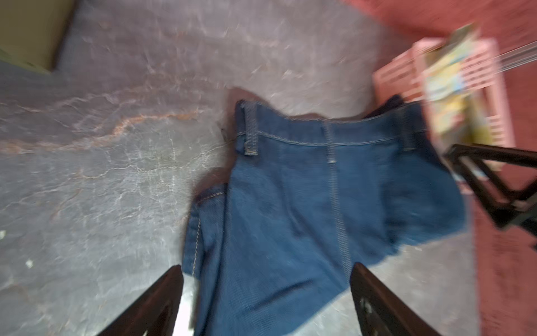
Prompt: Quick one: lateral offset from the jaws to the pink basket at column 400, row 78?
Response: 234 mm right, approximately.

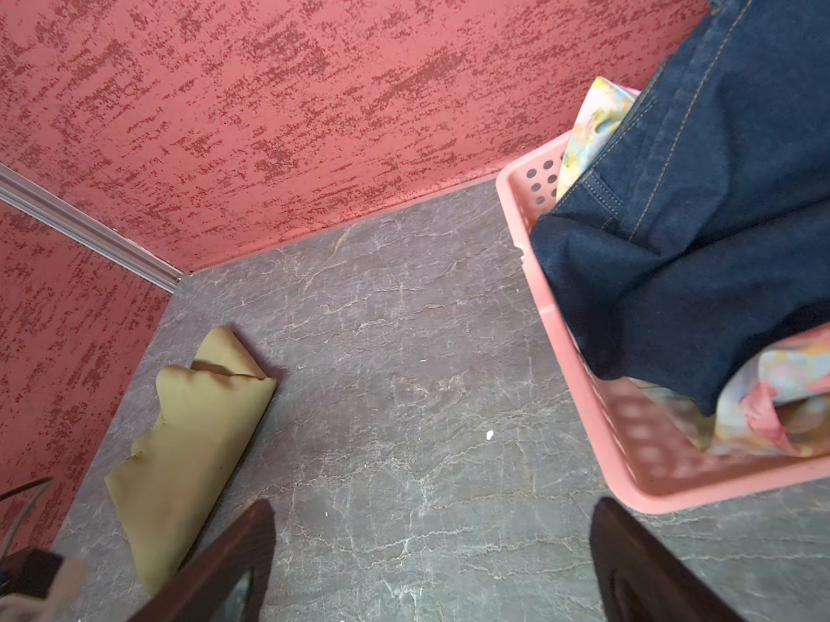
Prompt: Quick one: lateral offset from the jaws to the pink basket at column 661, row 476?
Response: 151 mm right, approximately.

